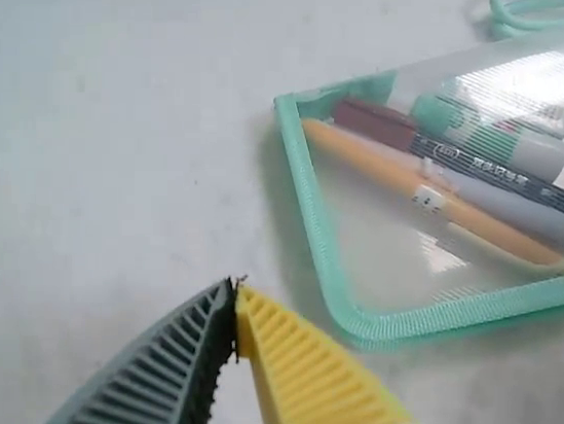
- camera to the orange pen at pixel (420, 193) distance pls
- About 21.4 centimeters.
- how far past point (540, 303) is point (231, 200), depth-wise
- About 5.6 centimeters.
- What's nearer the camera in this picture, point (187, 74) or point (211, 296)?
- Point (211, 296).
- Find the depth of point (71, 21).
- About 30.5 centimeters.
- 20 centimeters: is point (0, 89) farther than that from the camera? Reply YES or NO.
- YES.
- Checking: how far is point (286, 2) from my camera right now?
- About 29.0 centimeters.
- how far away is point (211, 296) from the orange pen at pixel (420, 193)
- About 12.7 centimeters.
